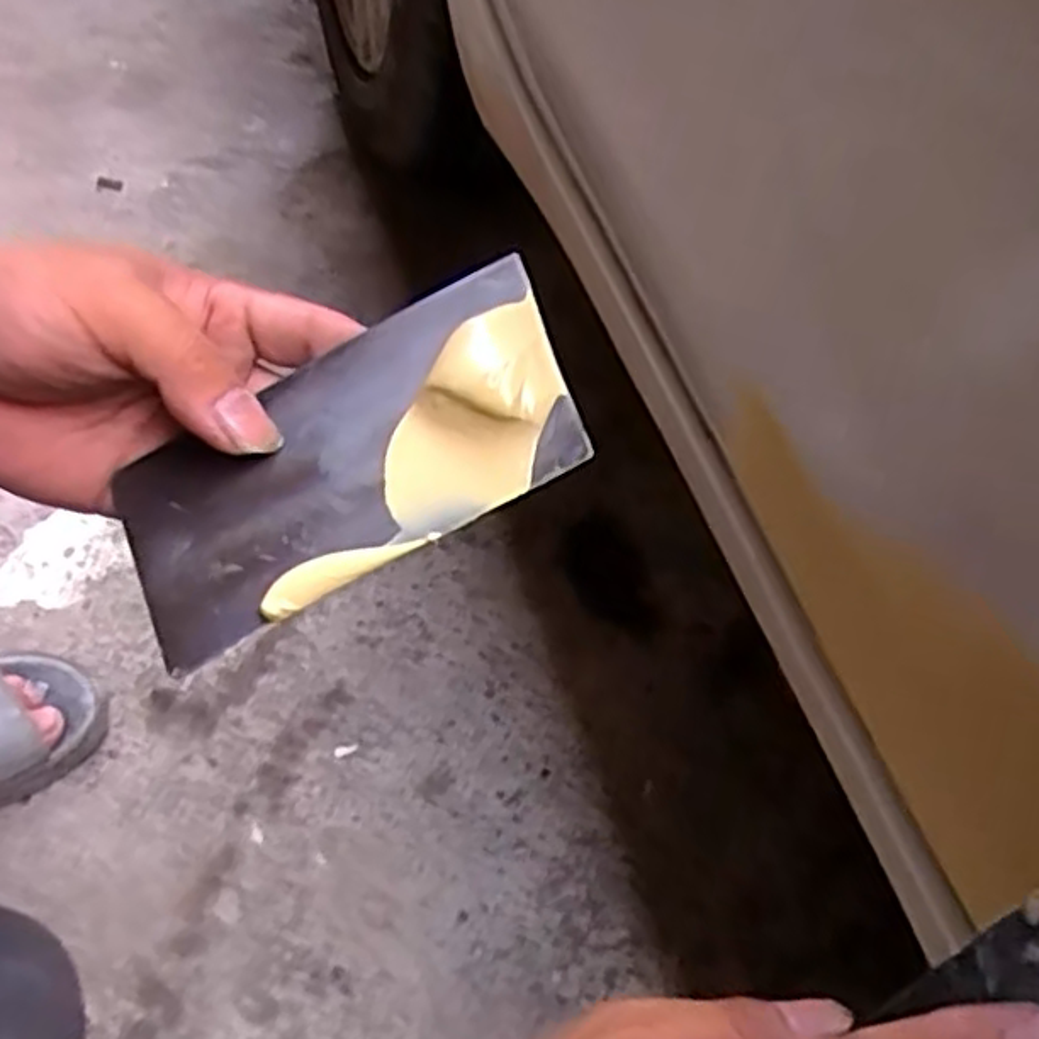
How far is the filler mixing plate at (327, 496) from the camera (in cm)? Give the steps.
Edges: (138, 577), (556, 355)
True span: about 13.3 cm
Apparent span = sqrt((556 - 138)^2 + (577 - 355)^2) = 473 px
Focal length: about 1000 px
Distance from the camera = focal length * true span / apparent span = 1000 * 13.3 / 473 = 28.1 cm
